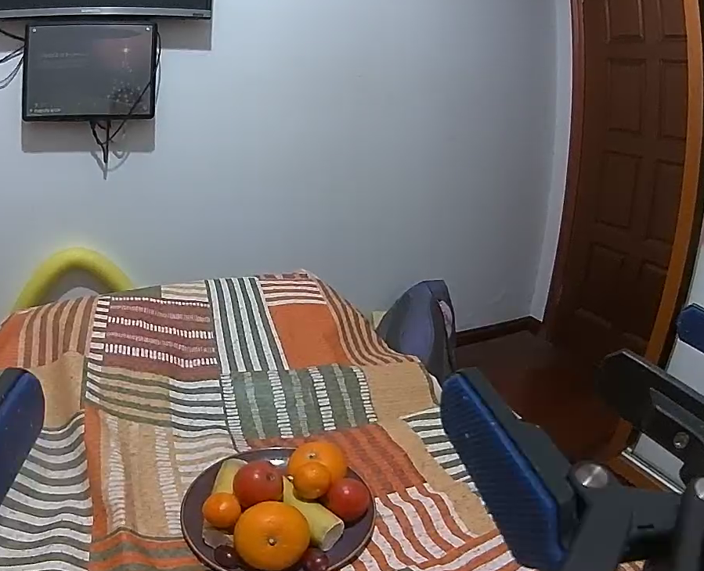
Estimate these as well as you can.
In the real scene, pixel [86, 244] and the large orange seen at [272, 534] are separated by 123.9 centimeters, point to point.
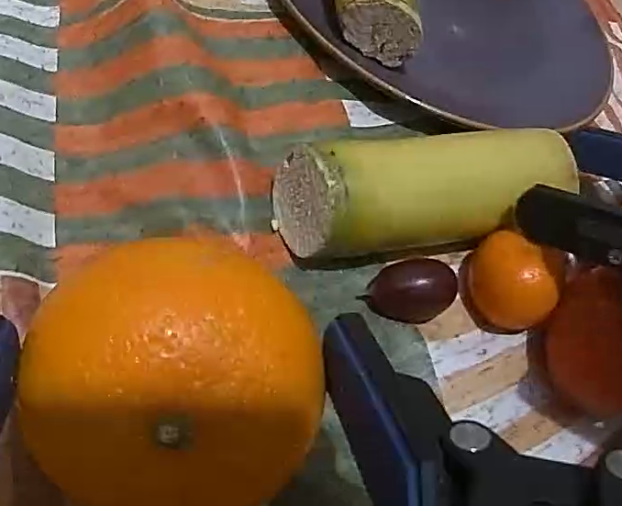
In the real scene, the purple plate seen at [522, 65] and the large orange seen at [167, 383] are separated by 23.9 centimeters, point to point.
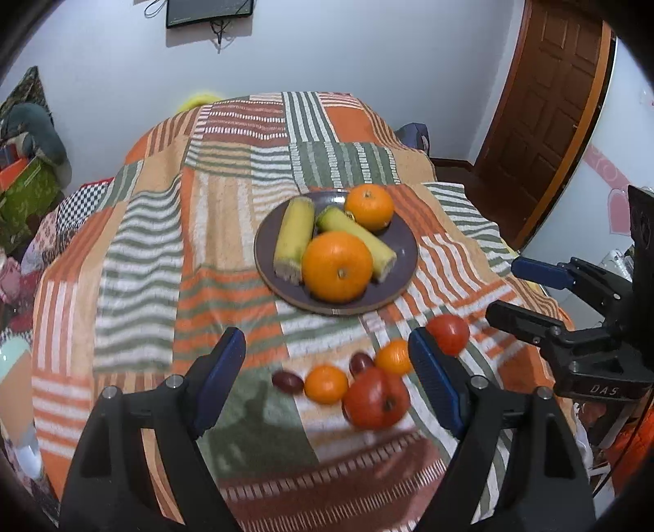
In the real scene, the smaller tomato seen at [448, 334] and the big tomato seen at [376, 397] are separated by 8.9 centimeters, point to point.
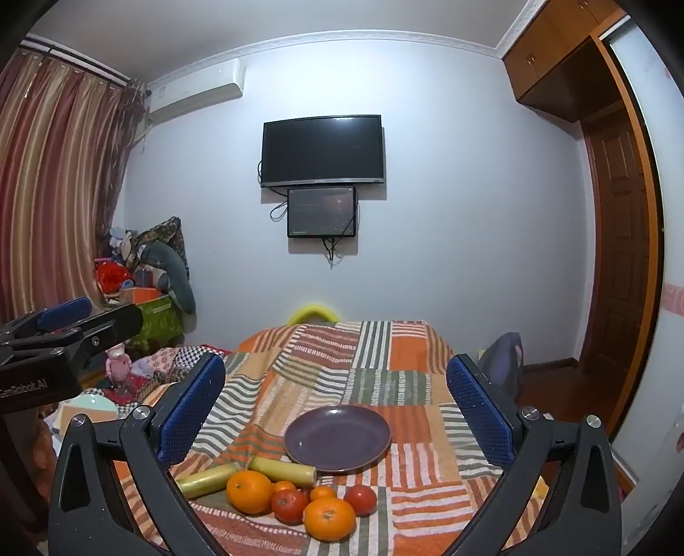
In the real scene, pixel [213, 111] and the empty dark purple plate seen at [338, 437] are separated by 206.1 centimeters, point to point.
